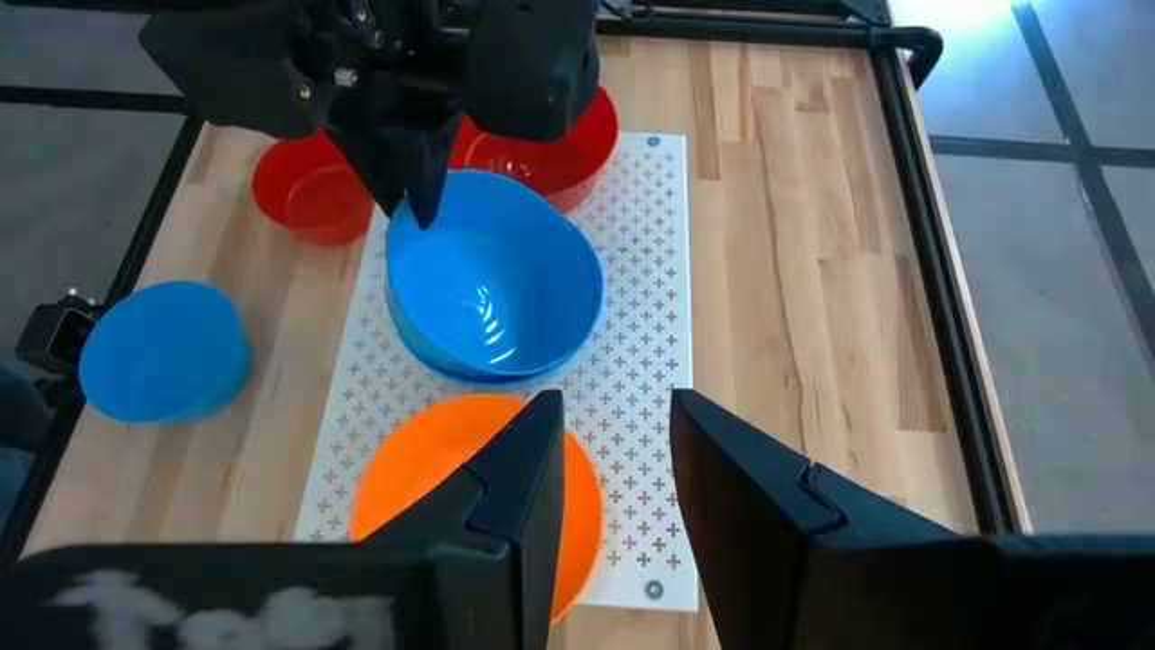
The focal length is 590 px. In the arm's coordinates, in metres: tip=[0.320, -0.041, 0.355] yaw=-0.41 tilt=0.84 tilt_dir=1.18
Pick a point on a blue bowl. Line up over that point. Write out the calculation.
Blue bowl: at (495, 287)
Going straight down, the gripper lands at: (605, 545)
Error right in the picture ≈ -0.065 m
Error up in the picture ≈ 0.154 m
Picture right, in the arm's axes = (cos(yaw), sin(yaw)) = (cos(-0.41), sin(-0.41)) = (0.917, -0.399)
Picture up, in the arm's axes = (-sin(yaw), cos(yaw)) = (0.399, 0.917)
Move = error right × picture right + error up × picture up = -0.065 × (0.917, -0.399) + 0.154 × (0.399, 0.917) = (0.002, 0.167) m
Goal = tip + move = (0.320, -0.041) + (0.002, 0.167) = (0.322, 0.126) m
Length of the move = √(0.002² + 0.167²) = 0.167 m
Already lined up (within 0.02 m)? 0.167 ≥ 0.02, so no
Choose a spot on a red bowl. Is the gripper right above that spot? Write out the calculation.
Red bowl: at (554, 165)
Going straight down, the gripper lands at: (605, 545)
Error right in the picture ≈ -0.030 m
Error up in the picture ≈ 0.251 m
Picture right, in the arm's axes = (cos(yaw), sin(yaw)) = (cos(-0.41), sin(-0.41)) = (0.917, -0.399)
Picture up, in the arm's axes = (-sin(yaw), cos(yaw)) = (0.399, 0.917)
Move = error right × picture right + error up × picture up = -0.030 × (0.917, -0.399) + 0.251 × (0.399, 0.917) = (0.073, 0.242) m
Goal = tip + move = (0.320, -0.041) + (0.073, 0.242) = (0.393, 0.201) m
Length of the move = √(0.073² + 0.242²) = 0.253 m
Lined up (within 0.02 m)? 0.253 ≥ 0.02, so no
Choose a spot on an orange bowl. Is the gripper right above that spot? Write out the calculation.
Orange bowl: at (439, 439)
Going straight down, the gripper lands at: (605, 545)
Error right in the picture ≈ -0.084 m
Error up in the picture ≈ 0.053 m
Picture right, in the arm's axes = (cos(yaw), sin(yaw)) = (cos(-0.41), sin(-0.41)) = (0.917, -0.399)
Picture up, in the arm's axes = (-sin(yaw), cos(yaw)) = (0.399, 0.917)
Move = error right × picture right + error up × picture up = -0.084 × (0.917, -0.399) + 0.053 × (0.399, 0.917) = (-0.056, 0.082) m
Goal = tip + move = (0.320, -0.041) + (-0.056, 0.082) = (0.264, 0.041) m
Length of the move = √((-0.056)² + 0.082²) = 0.099 m
Lined up (within 0.02 m)? 0.099 ≥ 0.02, so no
